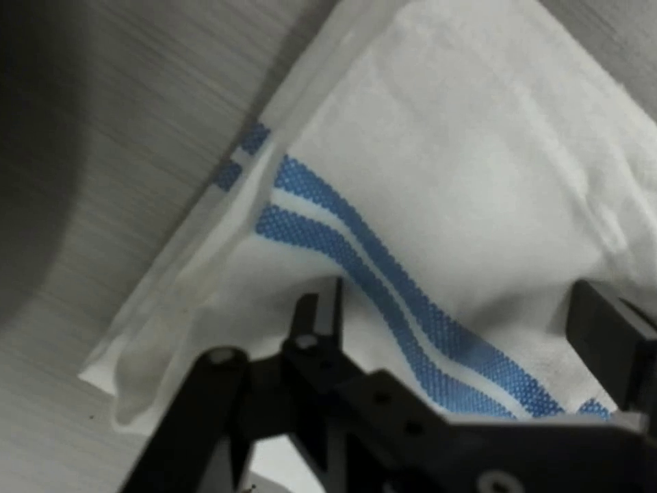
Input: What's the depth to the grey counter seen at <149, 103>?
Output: approx. 14.7 centimeters
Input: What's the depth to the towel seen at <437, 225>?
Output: approx. 14.0 centimeters
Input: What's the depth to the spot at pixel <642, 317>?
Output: approx. 13.4 centimeters
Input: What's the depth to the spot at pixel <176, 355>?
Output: approx. 16.4 centimeters
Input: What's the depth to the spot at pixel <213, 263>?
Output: approx. 15.4 centimeters
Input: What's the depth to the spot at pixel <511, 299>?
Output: approx. 15.1 centimeters
